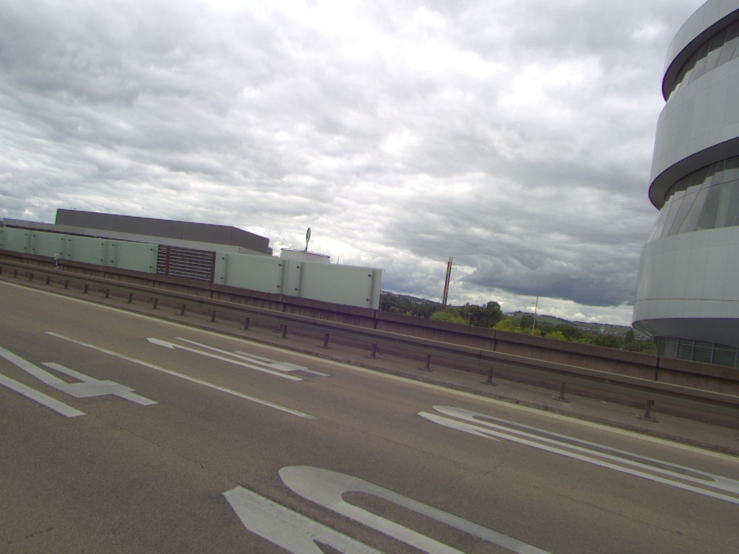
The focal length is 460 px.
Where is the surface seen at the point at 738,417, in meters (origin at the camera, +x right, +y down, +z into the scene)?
(5.49, 2.01, 6.89)

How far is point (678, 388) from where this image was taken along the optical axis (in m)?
7.25

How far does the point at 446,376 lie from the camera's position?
923cm

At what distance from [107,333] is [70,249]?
1187 cm

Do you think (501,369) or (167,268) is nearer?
(501,369)

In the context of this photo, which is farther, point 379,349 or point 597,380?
point 379,349

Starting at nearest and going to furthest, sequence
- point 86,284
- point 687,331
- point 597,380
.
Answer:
point 597,380, point 86,284, point 687,331

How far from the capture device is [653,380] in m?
8.55

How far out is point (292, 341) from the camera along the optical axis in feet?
36.7

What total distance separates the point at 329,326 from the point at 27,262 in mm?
17626

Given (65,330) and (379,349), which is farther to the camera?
(379,349)

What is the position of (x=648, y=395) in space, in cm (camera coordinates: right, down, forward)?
(451, 185, 746)

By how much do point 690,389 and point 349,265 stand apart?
7596 mm

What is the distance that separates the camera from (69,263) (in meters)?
18.5

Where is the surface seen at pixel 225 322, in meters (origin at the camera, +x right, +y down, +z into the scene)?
(-4.26, 1.30, 13.30)

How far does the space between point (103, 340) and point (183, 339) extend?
1.65m

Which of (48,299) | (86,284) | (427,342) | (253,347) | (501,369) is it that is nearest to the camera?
(501,369)

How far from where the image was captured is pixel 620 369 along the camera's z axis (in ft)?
29.0

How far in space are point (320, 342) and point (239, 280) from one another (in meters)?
3.81

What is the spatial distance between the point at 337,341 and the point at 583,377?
20.0 feet

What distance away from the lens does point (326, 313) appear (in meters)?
12.3

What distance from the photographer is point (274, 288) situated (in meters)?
13.2

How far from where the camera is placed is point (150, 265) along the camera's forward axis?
16.1 metres
